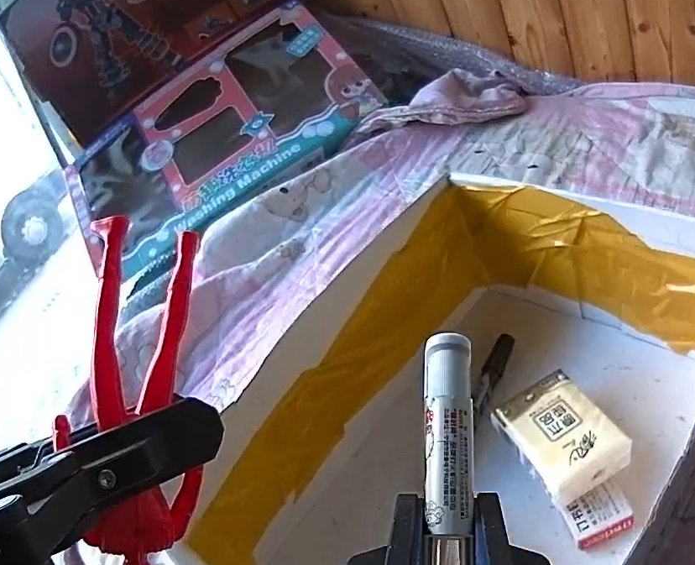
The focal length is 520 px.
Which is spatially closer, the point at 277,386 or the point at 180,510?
the point at 180,510

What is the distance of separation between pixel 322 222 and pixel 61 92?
1.772 ft

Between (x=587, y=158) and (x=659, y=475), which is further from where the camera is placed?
(x=587, y=158)

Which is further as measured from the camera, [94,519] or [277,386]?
[277,386]

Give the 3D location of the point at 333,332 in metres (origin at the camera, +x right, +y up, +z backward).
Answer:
(-0.009, -0.032, -0.333)

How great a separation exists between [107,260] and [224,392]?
0.364 metres

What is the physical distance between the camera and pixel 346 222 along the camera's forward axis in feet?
2.006

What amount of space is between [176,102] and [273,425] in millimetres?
644

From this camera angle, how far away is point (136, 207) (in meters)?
0.725

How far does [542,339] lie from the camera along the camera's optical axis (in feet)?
1.207

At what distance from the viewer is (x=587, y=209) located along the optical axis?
29.1cm

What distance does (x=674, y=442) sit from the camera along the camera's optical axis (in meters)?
0.265

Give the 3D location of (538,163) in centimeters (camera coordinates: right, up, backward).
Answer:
(20.9, 14.1, -54.9)

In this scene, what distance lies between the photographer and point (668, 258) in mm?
268

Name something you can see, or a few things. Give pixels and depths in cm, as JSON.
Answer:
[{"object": "grey cap", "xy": [447, 441], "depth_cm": 10.8}, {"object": "black marker", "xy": [497, 366], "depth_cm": 35.7}, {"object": "red-and-white card", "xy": [603, 520], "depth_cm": 23.8}, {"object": "tissue pack", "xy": [565, 441], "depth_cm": 26.1}]

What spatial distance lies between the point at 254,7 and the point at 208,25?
80 millimetres

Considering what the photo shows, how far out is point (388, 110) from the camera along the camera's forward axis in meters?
0.675

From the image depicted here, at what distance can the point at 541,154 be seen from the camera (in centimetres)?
56.0
